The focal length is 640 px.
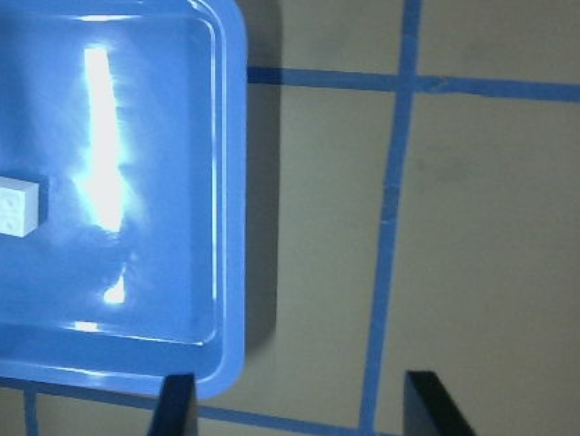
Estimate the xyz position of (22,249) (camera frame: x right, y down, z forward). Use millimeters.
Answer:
(-186, 22, 440)

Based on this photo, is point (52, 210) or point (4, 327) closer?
point (52, 210)

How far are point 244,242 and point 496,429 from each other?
0.21m

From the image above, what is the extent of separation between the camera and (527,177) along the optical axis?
378 mm

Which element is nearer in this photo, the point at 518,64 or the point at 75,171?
the point at 518,64

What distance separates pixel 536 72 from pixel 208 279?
0.773 feet

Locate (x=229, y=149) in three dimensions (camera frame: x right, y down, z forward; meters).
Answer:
(-0.034, -0.039, 0.363)

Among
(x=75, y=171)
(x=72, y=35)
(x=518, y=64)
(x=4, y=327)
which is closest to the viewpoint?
(x=518, y=64)

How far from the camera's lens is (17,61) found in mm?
396

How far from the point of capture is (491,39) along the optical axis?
0.35m

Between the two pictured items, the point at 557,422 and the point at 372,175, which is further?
the point at 557,422

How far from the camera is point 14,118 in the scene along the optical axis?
40.9cm

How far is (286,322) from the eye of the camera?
43.1cm

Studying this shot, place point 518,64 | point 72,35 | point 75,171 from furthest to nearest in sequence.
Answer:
point 75,171
point 72,35
point 518,64

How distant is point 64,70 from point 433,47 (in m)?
0.23

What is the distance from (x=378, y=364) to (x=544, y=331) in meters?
0.10

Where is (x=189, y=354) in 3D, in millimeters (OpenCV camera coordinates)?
(-68, 92, 437)

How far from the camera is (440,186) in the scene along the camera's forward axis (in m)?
0.39

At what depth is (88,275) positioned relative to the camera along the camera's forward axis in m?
0.44

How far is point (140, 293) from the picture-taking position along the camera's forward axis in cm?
43.8

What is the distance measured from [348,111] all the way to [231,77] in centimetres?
7.5

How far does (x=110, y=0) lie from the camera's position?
1.155 ft
